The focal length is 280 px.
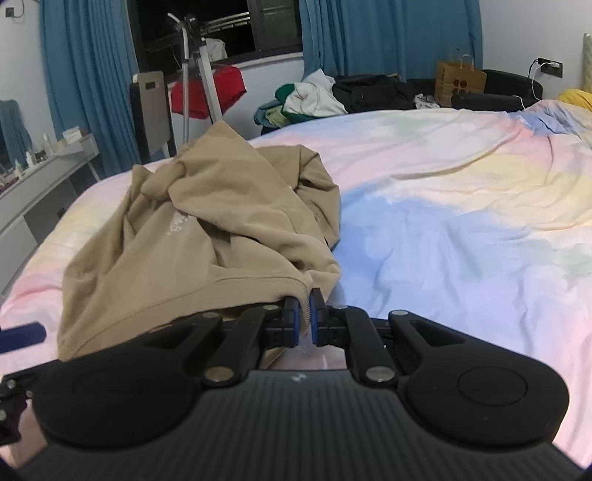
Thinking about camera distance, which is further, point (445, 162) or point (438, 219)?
point (445, 162)

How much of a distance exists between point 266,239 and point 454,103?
1.22 metres

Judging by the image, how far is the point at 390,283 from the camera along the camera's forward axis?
9.57 inches

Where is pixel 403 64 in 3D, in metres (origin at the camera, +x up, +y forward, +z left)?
(1.094, 1.461, -0.664)

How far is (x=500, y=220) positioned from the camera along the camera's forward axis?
295 millimetres

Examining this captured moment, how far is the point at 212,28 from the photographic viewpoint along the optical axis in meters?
1.56

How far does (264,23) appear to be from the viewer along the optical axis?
1.45 meters

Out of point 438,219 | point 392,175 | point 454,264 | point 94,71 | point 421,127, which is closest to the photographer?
point 454,264

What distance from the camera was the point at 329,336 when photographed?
9.2 centimetres

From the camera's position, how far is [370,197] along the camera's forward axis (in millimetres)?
365

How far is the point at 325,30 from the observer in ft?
4.32

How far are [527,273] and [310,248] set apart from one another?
0.23m

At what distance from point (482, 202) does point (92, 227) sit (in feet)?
2.18

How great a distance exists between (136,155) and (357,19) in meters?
1.73

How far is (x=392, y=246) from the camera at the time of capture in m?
0.28

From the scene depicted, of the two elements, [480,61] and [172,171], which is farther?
[480,61]

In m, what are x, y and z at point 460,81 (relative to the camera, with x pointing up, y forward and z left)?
(0.943, 1.310, -0.981)

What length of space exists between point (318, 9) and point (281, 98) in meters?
0.64

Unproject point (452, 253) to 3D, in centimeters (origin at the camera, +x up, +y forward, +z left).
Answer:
(-2.1, 26.2, -16.1)

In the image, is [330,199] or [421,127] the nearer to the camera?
[330,199]

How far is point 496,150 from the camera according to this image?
45.3 centimetres

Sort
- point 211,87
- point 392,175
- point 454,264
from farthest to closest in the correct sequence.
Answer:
1. point 211,87
2. point 392,175
3. point 454,264

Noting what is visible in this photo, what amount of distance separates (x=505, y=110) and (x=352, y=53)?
97.7cm
